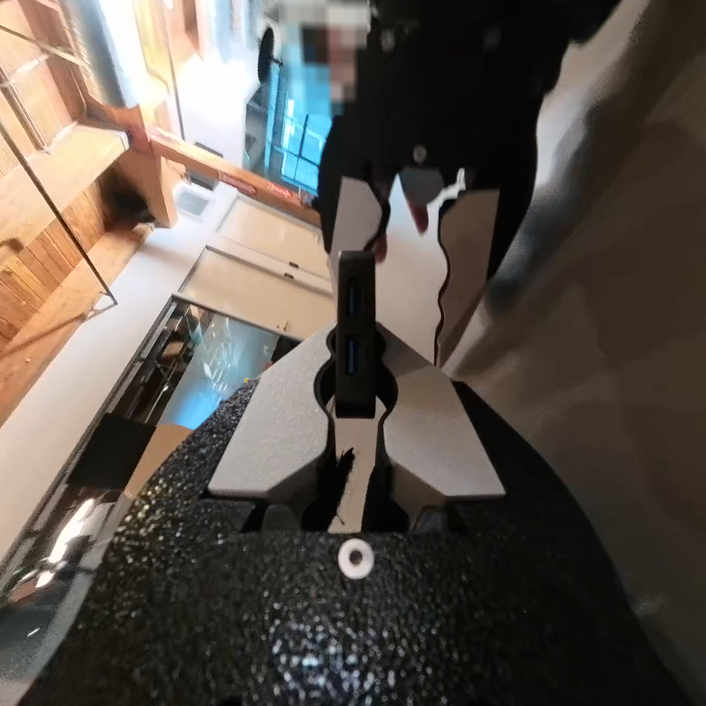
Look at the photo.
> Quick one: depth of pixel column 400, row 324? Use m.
Pixel column 400, row 324 lies at roughly 0.31m from the camera.
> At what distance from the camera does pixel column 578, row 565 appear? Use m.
The range from the camera to pixel column 578, row 565 is 0.05m.
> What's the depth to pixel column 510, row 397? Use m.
From the viewpoint of this photo, pixel column 510, row 397 is 0.14m away.
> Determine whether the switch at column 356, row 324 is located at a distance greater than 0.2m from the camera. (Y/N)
N.
